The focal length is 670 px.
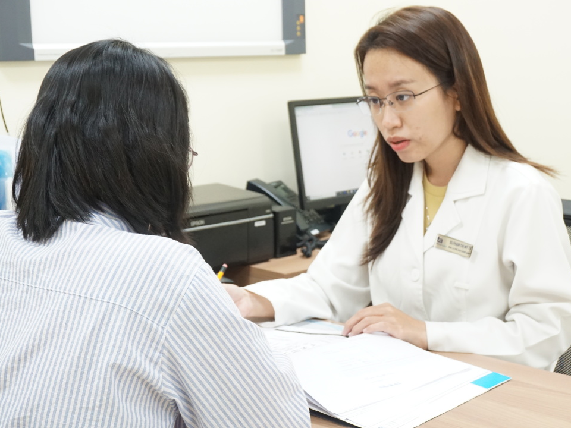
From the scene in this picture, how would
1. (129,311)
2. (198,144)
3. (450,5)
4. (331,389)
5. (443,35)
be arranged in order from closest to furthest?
(129,311) < (331,389) < (443,35) < (198,144) < (450,5)

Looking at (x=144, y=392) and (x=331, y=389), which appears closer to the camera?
(x=144, y=392)

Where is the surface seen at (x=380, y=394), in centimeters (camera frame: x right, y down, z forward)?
(16, 30, 111)

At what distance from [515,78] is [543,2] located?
34cm

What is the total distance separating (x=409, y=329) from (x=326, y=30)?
5.64 feet

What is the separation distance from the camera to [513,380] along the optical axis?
120cm

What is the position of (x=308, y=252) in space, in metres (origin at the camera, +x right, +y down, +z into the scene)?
(0.08, 0.13, 2.32)

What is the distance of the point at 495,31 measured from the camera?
3048 mm

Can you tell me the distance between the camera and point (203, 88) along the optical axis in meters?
2.43

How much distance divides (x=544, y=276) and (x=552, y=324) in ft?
0.33

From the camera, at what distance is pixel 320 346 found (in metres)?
1.33

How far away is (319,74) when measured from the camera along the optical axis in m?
2.79

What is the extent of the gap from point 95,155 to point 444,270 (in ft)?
3.05

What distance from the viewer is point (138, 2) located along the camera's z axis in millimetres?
2215

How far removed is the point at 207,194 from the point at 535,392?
132 centimetres

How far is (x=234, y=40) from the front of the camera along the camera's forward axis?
248 centimetres

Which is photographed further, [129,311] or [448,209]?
[448,209]

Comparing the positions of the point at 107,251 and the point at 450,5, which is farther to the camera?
the point at 450,5

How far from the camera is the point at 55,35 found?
2050 millimetres

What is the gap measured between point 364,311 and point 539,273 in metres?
0.37

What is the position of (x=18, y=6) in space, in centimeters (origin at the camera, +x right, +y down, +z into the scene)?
(-77, -60, 194)

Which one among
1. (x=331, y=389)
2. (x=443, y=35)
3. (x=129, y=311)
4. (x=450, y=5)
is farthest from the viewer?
(x=450, y=5)

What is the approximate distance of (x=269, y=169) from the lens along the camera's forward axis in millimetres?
2703
